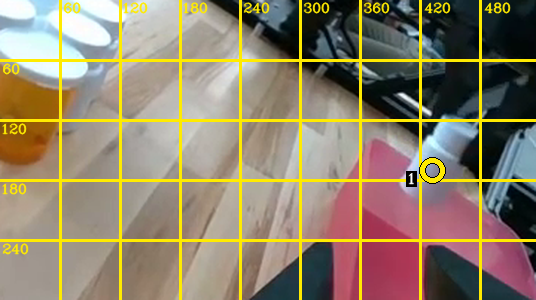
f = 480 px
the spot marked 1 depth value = 39.7 cm
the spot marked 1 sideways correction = 6.4 cm to the right
